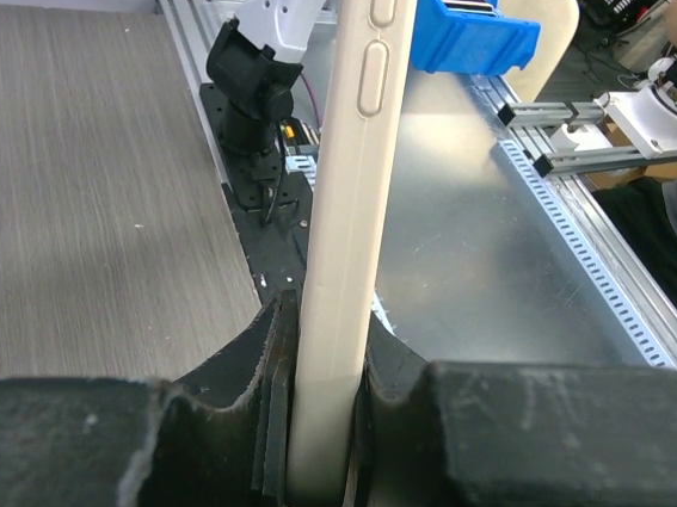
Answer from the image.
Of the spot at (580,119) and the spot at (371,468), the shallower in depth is the spot at (371,468).
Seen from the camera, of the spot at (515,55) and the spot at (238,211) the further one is the spot at (515,55).
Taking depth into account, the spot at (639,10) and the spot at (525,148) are 337.3 cm apart.
